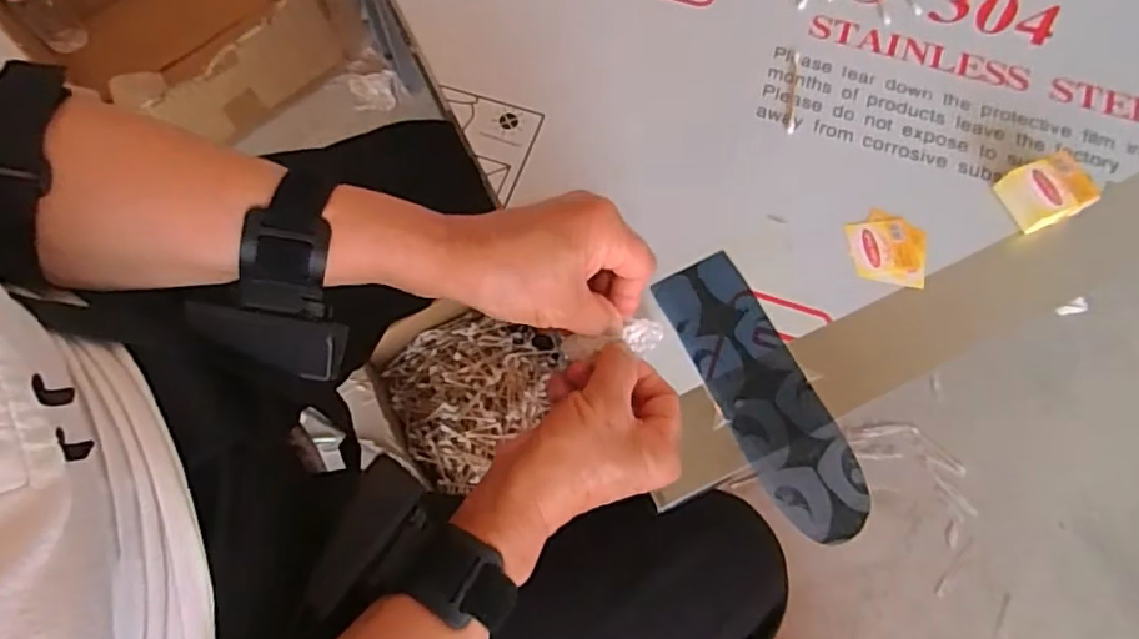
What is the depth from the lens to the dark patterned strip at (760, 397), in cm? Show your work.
Opposite edges: (685, 267), (852, 538)
Real size across the line of sight ≈ 20.4 cm
Apparent size = √((852 − 685)² + (538 − 267)²) = 318 px
Focal length ≈ 700 px
Distance from the camera = focal length × real size / apparent size = 700 × 20.4 / 318 = 44.9 cm
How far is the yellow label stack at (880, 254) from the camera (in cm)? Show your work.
Opposite edges: (847, 247), (926, 247)
Real size across the line of sight ≈ 5.4 cm
Apparent size = 926 − 847 = 79 px
Distance from the camera = focal length × real size / apparent size = 700 × 5.4 / 79 = 47.8 cm
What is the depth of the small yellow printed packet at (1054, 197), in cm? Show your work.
Opposite edges: (1005, 208), (1088, 173)
Real size across the line of sight ≈ 6.2 cm
Apparent size = √((1088 − 1005)² + (208 − 173)²) = 90 px
Distance from the camera = focal length × real size / apparent size = 700 × 6.2 / 90 = 48.2 cm
